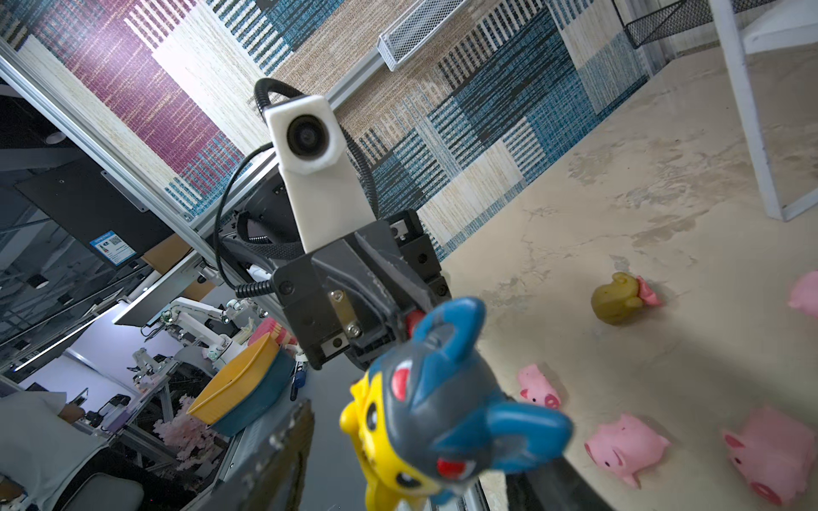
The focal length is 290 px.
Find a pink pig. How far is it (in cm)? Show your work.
Location: (626, 446)
Edges: (609, 470), (643, 422)
Span in pixels = sqrt((643 - 609)^2 + (470 - 422)^2) = 59 px
True span: about 4.0 cm
Distance = focal length * true span / span in pixels = 290 * 4.0 / 59 = 19.7 cm
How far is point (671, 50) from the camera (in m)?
0.60
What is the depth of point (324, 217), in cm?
17.6
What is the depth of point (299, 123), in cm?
14.6
